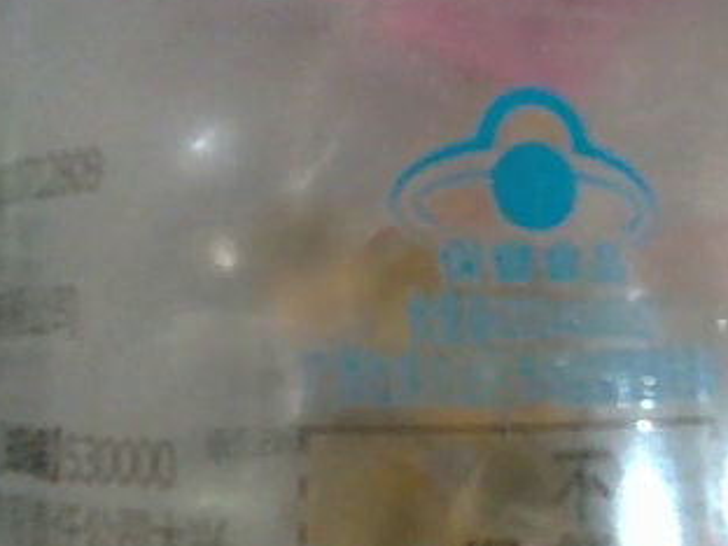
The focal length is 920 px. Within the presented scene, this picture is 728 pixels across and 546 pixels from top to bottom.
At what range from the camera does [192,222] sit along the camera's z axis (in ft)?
0.175

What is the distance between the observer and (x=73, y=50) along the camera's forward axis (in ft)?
0.191

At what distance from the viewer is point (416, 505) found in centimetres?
4.9

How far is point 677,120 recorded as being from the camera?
5.7 centimetres

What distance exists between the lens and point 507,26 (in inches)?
2.19

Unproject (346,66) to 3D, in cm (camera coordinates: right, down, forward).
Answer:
(-0.1, -1.2, 5.5)

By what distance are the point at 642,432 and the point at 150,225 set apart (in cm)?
3.1

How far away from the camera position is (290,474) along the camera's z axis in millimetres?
50

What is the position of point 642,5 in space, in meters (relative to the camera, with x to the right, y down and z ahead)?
(0.018, -0.017, 0.058)

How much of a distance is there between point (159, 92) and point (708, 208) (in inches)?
1.36

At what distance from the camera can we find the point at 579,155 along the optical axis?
5.4 centimetres

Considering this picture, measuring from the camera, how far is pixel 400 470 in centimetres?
5.0

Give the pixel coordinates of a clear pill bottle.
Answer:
(365, 407)

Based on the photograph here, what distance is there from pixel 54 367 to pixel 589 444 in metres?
0.031
